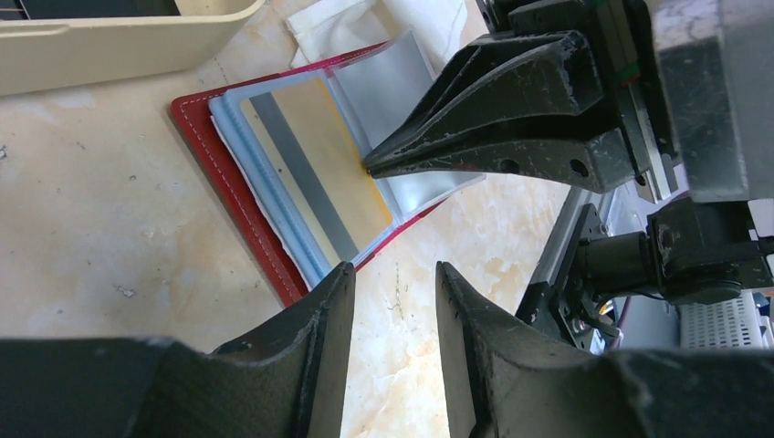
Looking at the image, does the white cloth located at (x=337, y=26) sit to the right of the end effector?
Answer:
no
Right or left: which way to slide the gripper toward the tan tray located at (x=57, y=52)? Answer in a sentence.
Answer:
For alignment with the tan tray located at (x=57, y=52), the direction of travel is left.
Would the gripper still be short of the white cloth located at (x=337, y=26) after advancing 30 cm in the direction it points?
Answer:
no
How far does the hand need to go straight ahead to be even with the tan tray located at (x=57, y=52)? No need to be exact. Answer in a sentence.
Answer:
The approach depth from the fingertips to the tan tray located at (x=57, y=52) is about 0.02 m.
